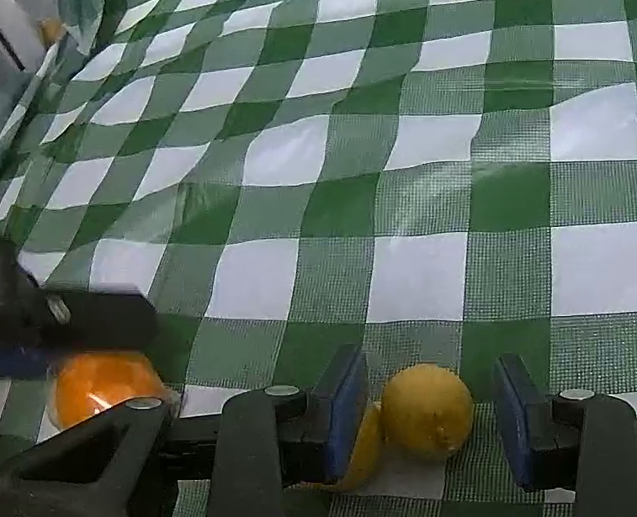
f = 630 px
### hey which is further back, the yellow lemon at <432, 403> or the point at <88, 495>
yellow lemon at <432, 403>

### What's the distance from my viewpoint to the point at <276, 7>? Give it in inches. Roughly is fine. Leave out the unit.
13

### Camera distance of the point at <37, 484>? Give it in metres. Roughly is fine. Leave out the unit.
0.07

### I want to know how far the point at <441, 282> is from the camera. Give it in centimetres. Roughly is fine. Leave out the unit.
20

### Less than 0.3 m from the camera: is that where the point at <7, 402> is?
yes

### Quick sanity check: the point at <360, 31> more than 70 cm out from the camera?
no

